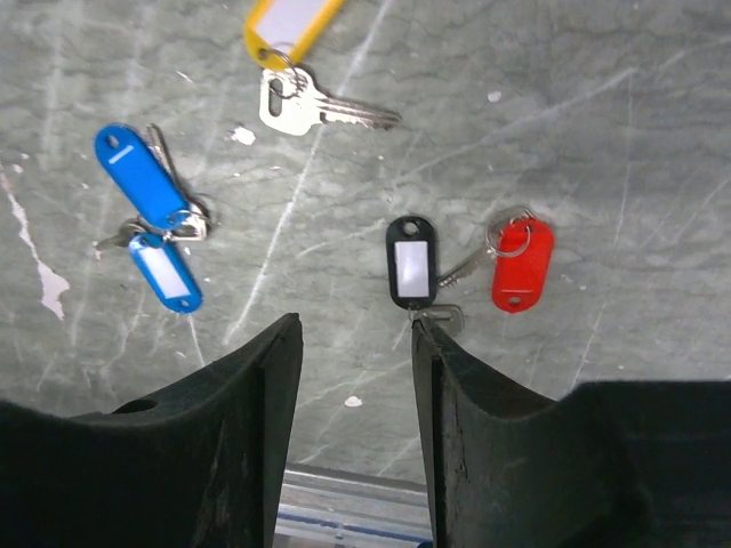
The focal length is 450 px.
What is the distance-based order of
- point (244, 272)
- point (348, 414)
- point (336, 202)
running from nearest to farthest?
point (336, 202), point (244, 272), point (348, 414)

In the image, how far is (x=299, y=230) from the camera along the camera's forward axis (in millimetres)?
202

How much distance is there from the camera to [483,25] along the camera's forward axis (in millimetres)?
150

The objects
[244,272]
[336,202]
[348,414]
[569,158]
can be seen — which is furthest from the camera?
[348,414]

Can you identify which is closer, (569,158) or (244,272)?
(569,158)

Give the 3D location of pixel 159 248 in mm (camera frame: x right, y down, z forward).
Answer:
(-102, -11, 212)

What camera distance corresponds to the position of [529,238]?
0.608 feet

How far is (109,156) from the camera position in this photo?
0.617 ft

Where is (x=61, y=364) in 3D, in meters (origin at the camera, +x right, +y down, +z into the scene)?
(-0.195, 0.059, 0.277)

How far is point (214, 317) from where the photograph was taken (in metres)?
0.239

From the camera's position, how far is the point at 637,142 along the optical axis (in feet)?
0.540

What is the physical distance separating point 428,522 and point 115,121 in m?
0.323

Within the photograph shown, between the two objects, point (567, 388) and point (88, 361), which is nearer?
point (567, 388)

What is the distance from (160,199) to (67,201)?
5.3 centimetres

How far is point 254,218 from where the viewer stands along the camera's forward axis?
0.202 m

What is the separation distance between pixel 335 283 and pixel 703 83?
16.2 cm

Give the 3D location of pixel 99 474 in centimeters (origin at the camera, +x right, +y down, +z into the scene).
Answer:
(-2.5, 1.9, 4.1)

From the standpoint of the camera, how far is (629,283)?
198mm

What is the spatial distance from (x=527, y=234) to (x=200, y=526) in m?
0.159

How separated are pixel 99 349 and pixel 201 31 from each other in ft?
0.648

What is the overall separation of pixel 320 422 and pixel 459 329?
0.115m

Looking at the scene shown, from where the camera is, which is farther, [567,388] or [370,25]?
[567,388]

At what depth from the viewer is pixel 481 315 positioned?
0.218 metres
